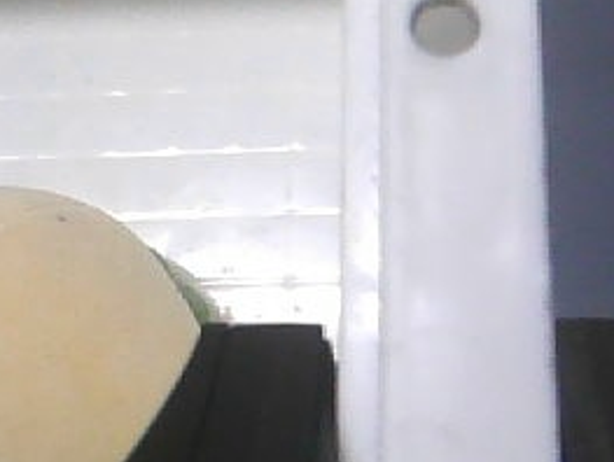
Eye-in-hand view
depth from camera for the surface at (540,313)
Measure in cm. 9 cm.
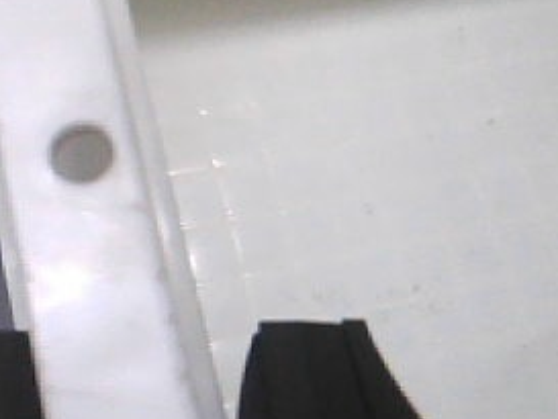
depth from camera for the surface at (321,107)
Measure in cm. 35 cm.
